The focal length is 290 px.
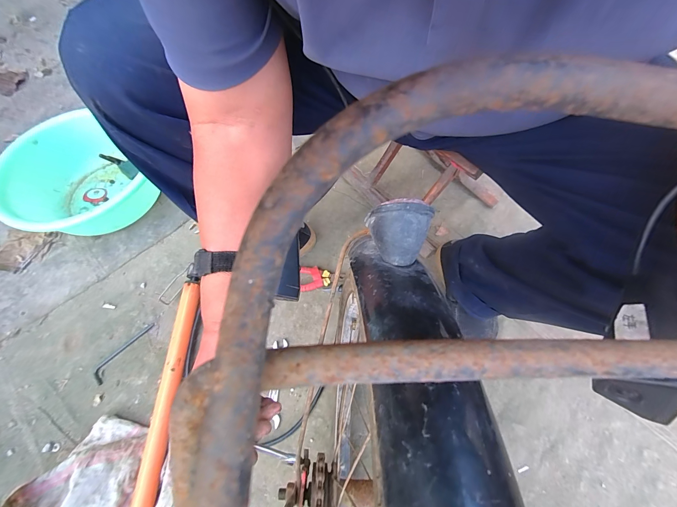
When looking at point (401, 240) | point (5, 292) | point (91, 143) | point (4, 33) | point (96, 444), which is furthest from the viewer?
point (4, 33)

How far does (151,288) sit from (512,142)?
721mm

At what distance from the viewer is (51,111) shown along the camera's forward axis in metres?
0.902

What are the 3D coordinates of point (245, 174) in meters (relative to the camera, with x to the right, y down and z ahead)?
(-0.088, -0.074, 0.274)

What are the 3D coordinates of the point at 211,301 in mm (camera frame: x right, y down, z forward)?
(-124, 47, 283)

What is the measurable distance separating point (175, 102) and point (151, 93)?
0.020 m

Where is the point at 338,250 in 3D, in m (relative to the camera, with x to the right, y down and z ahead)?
(-0.001, -0.008, 0.687)

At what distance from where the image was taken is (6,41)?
99.7cm

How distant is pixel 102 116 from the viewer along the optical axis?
10.94 inches

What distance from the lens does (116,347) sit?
1.962 feet

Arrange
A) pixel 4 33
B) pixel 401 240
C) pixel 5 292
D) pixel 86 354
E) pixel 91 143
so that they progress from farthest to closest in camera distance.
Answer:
pixel 4 33 > pixel 91 143 > pixel 5 292 > pixel 86 354 > pixel 401 240

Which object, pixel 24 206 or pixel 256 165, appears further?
pixel 24 206

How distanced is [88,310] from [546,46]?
0.844m

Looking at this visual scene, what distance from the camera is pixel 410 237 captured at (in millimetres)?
180

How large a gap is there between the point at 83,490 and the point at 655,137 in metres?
0.799

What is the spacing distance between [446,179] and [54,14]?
5.028ft

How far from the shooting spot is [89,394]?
559 mm

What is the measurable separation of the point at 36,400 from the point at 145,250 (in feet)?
1.136

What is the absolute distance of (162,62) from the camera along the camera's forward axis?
0.258m

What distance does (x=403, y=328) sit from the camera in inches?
5.59

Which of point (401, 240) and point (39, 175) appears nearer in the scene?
point (401, 240)

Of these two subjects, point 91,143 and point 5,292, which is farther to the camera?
point 91,143

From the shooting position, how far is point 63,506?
43.2 centimetres
